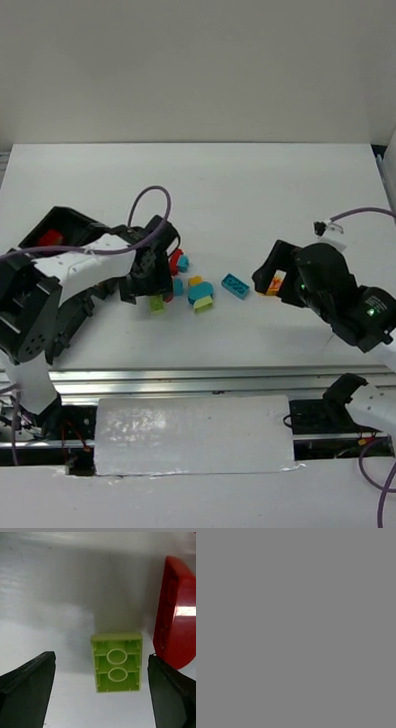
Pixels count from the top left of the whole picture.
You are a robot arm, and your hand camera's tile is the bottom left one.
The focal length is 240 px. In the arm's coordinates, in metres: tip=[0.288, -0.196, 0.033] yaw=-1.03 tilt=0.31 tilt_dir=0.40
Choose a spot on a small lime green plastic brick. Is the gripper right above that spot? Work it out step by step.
Small lime green plastic brick: pixel (117, 662)
Going straight down, the gripper lands at: (99, 658)
Gap right in the image ≈ 0.011 m
Gap up in the image ≈ -0.003 m
Image right, in the arm's axes = (cos(yaw), sin(yaw)) = (cos(-1.03), sin(-1.03)) = (0.515, -0.857)
Image up, in the arm's axes = (-sin(yaw), cos(yaw)) = (0.857, 0.515)
Move = gap right × image right + gap up × image up = 0.011 × (0.515, -0.857) + (-0.003) × (0.857, 0.515) = (0.003, -0.011) m
Target = tip + move = (0.288, -0.196) + (0.003, -0.011) = (0.291, -0.207) m
Distance to move = √(0.003² + (-0.011)²) = 0.011 m
Lined up (within 0.02 m)? 0.011 < 0.02, so yes
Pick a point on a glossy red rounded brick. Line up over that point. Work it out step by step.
Glossy red rounded brick: pixel (181, 613)
Going straight down, the gripper lands at: (99, 658)
Gap right in the image ≈ 0.042 m
Gap up in the image ≈ 0.038 m
Image right, in the arm's axes = (cos(yaw), sin(yaw)) = (cos(-1.03), sin(-1.03)) = (0.515, -0.857)
Image up, in the arm's axes = (-sin(yaw), cos(yaw)) = (0.857, 0.515)
Move = gap right × image right + gap up × image up = 0.042 × (0.515, -0.857) + 0.038 × (0.857, 0.515) = (0.054, -0.016) m
Target = tip + move = (0.288, -0.196) + (0.054, -0.016) = (0.342, -0.212) m
Distance to move = √(0.054² + (-0.016)²) = 0.056 m
Lined up to begin with (within 0.02 m)? 0.056 ≥ 0.02, so no
